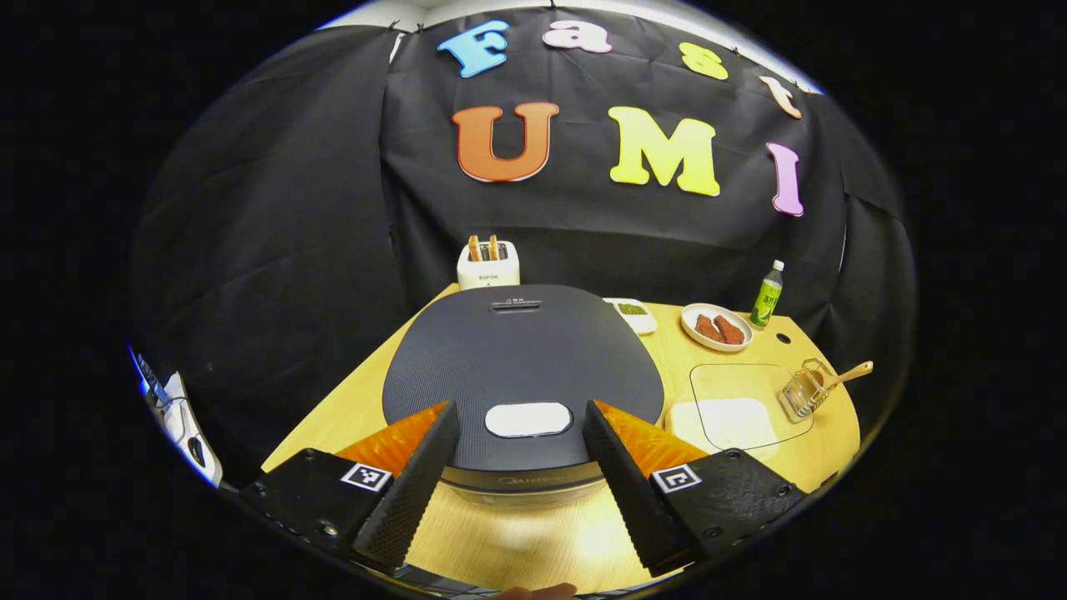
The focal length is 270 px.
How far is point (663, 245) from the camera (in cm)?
68.6
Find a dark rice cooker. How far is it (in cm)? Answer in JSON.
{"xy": [518, 357], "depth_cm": 18.2}
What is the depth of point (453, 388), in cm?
15.6
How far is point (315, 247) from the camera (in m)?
0.548
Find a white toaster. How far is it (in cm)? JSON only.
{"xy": [488, 265], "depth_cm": 48.5}
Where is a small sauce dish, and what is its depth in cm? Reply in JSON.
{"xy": [631, 311], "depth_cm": 61.7}
